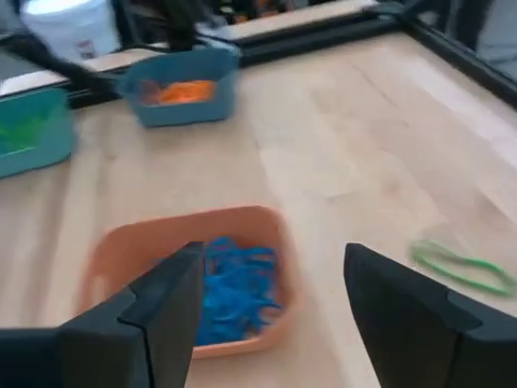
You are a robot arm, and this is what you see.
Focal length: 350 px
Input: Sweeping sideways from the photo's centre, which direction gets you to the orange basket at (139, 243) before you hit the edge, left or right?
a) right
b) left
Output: b)
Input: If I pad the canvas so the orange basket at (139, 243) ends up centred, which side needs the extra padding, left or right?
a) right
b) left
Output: b)
